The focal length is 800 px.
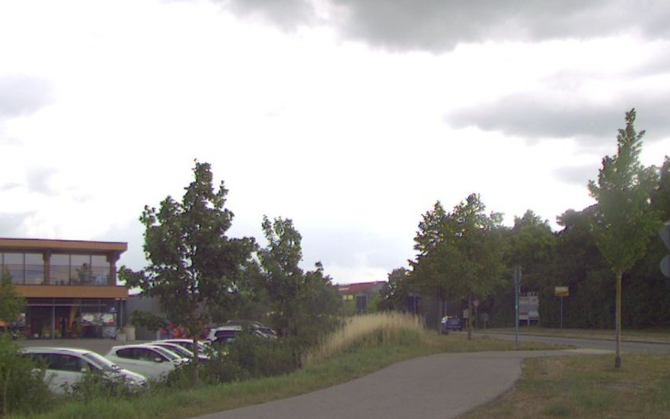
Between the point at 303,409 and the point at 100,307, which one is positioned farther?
the point at 100,307

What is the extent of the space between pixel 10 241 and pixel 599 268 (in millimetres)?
47032

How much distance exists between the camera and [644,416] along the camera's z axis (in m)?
9.16

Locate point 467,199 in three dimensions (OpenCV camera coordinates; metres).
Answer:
(5.72, -0.37, 34.75)

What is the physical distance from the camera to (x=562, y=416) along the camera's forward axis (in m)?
9.27

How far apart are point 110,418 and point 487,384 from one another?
6.44 m

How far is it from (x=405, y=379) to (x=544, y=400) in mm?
3895

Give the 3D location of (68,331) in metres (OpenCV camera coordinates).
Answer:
(-23.18, 10.20, 68.41)

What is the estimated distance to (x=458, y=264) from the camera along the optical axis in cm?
3338

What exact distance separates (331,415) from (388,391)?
298 centimetres

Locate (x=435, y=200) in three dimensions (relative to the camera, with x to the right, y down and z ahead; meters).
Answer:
(5.10, -0.40, 40.82)

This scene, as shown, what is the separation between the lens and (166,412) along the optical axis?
1021 centimetres

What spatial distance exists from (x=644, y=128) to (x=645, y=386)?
21.3ft

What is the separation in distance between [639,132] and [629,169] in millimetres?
834

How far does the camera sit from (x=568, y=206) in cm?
7095

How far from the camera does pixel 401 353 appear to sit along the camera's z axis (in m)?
22.2

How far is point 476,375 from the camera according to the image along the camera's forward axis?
1506 cm

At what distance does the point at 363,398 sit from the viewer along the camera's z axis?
1149 centimetres

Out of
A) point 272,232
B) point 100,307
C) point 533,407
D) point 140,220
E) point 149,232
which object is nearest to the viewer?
point 533,407

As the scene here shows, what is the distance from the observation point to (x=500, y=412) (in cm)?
968

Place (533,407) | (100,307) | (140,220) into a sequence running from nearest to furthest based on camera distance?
(533,407), (140,220), (100,307)

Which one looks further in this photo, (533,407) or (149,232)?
(149,232)

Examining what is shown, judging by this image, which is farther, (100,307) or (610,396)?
(100,307)
